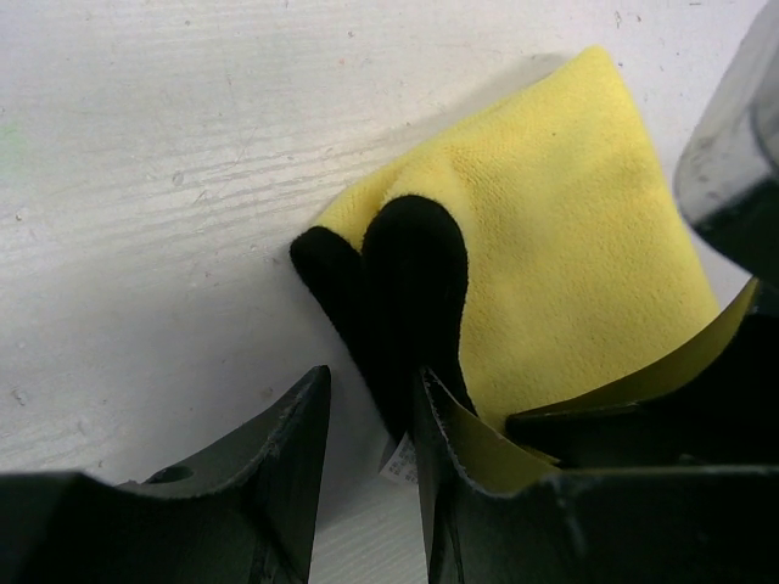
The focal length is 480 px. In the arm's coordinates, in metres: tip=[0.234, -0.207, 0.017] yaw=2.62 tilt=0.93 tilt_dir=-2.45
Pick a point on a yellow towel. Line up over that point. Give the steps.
Yellow towel: pixel (517, 254)
Spot straight below the gripper: (363, 371)
Error right in the image ≈ 0.055 m
Error up in the image ≈ 0.039 m
Image right, in the arm's axes = (cos(yaw), sin(yaw)) = (cos(2.62), sin(2.62)) = (-0.867, 0.498)
Image up, in the arm's axes = (-sin(yaw), cos(yaw)) = (-0.498, -0.867)
Move = error right × image right + error up × image up = 0.055 × (-0.867, 0.498) + 0.039 × (-0.498, -0.867) = (-0.067, -0.006) m
Goal = tip + move = (0.234, -0.207) + (-0.067, -0.006) = (0.167, -0.213) m
Length of the move = √((-0.067)² + (-0.006)²) = 0.067 m
Lined up before the move (within 0.02 m)? 0.067 ≥ 0.02, so no
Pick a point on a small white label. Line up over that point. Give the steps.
Small white label: pixel (398, 469)
Spot straight below the gripper: (363, 371)
Error right in the image ≈ 0.015 m
Error up in the image ≈ -0.036 m
Image right, in the arm's axes = (cos(yaw), sin(yaw)) = (cos(2.62), sin(2.62)) = (-0.867, 0.498)
Image up, in the arm's axes = (-sin(yaw), cos(yaw)) = (-0.498, -0.867)
Move = error right × image right + error up × image up = 0.015 × (-0.867, 0.498) + (-0.036) × (-0.498, -0.867) = (0.005, 0.039) m
Goal = tip + move = (0.234, -0.207) + (0.005, 0.039) = (0.239, -0.168) m
Length of the move = √(0.005² + 0.039²) = 0.039 m
Lined up before the move (within 0.02 m)? 0.039 ≥ 0.02, so no
